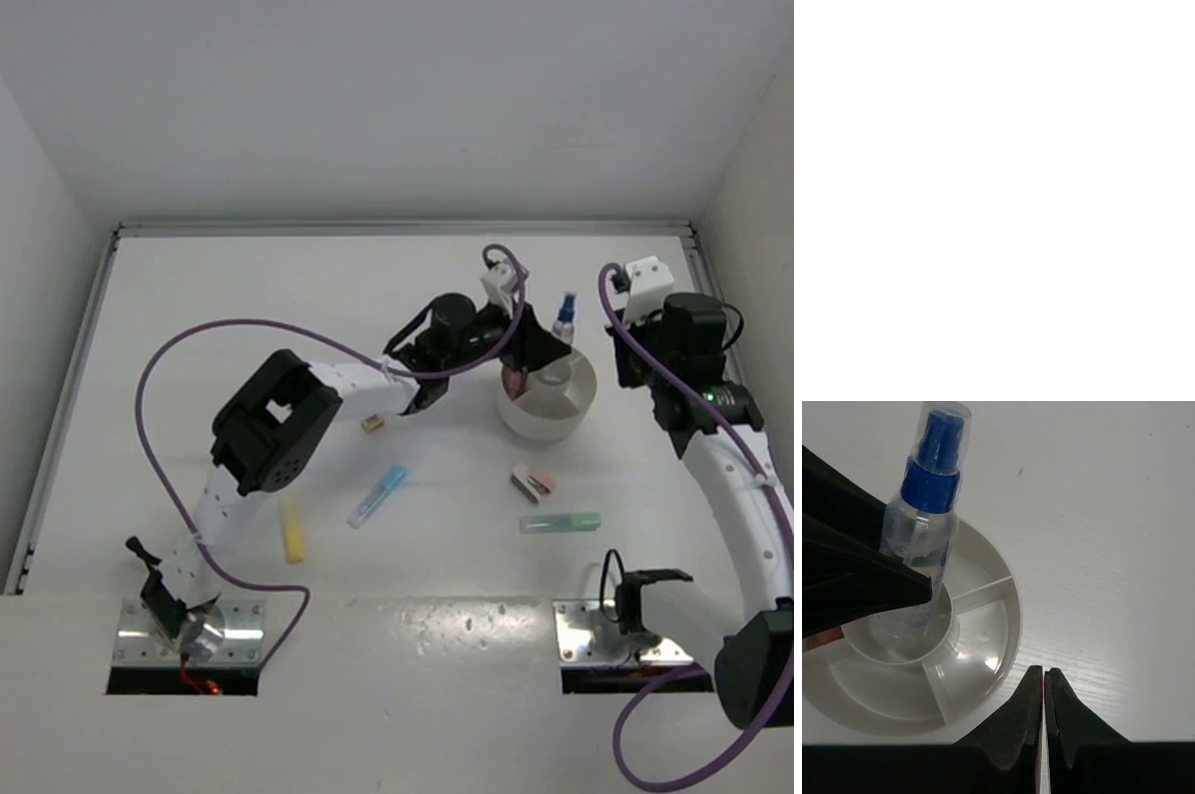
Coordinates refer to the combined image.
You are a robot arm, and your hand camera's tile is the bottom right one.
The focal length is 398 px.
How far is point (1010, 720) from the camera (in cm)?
9.2
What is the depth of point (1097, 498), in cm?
38.6
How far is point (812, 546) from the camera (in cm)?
14.5
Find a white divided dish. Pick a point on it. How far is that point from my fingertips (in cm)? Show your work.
Where the fingertips would meet: pixel (1042, 675), depth ≈ 14.9 cm
White divided dish: pixel (979, 641), depth ≈ 33.1 cm
Forward = object depth − fingertip depth = 33.1 − 14.9 = 18.2 cm
Right of the fingertips ≈ -5.6 cm
Down from the fingertips ≈ -0.2 cm
Distance = √(forward² + right² + down²) = √(18.2² + (-5.6)² + (-0.2)²) = 19.0 cm
